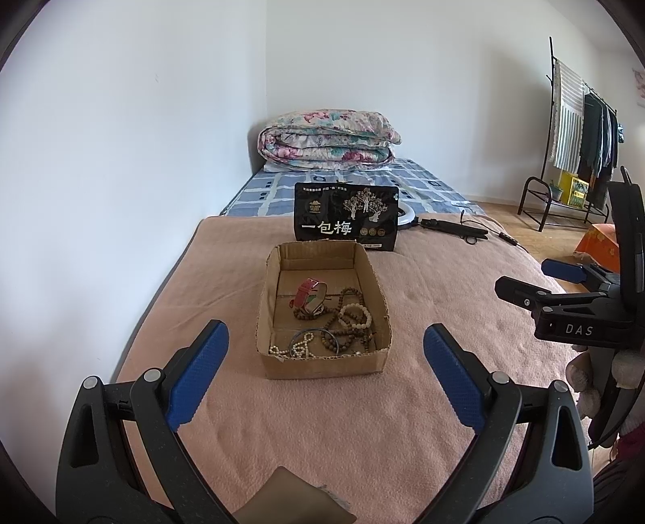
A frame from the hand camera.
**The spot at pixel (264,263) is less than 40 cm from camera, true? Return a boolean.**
false

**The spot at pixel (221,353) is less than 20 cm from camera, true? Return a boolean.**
true

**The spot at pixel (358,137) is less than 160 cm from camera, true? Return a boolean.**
true

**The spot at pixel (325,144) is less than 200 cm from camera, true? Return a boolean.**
true

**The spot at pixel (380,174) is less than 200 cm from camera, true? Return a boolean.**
true

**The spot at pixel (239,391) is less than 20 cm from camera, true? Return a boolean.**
false

